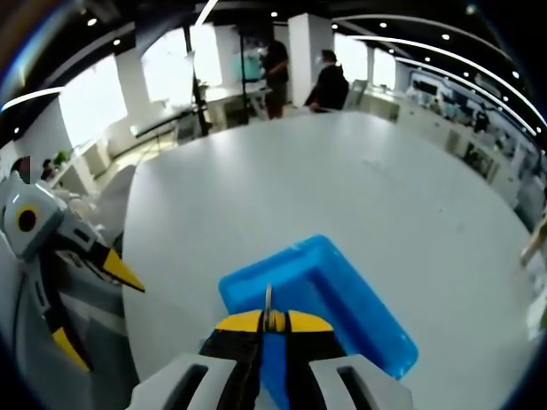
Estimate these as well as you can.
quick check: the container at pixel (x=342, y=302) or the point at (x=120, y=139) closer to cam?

the container at pixel (x=342, y=302)

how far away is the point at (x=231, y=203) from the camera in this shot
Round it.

roughly 34 centimeters

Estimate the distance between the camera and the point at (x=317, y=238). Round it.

roughly 20 centimeters

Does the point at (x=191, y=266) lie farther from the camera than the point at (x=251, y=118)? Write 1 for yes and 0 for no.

0

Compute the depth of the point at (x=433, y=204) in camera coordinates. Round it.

roughly 31 centimeters

